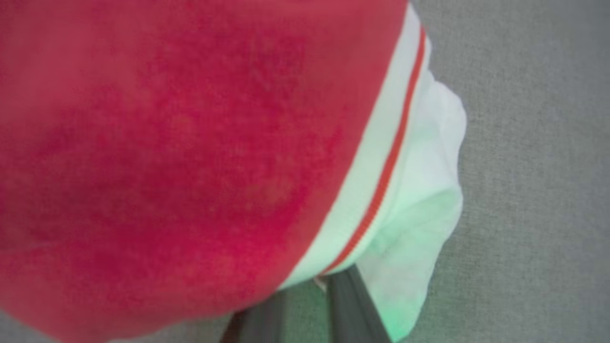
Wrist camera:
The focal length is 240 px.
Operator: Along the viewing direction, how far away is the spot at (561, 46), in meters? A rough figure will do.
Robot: around 0.16m
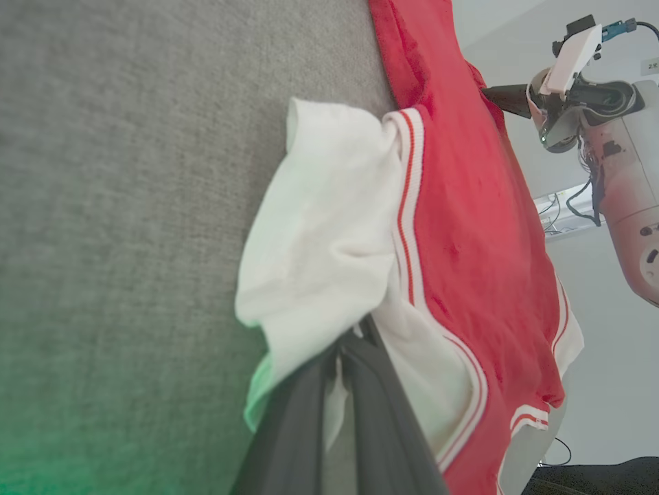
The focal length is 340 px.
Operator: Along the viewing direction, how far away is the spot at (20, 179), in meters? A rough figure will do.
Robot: around 0.06m
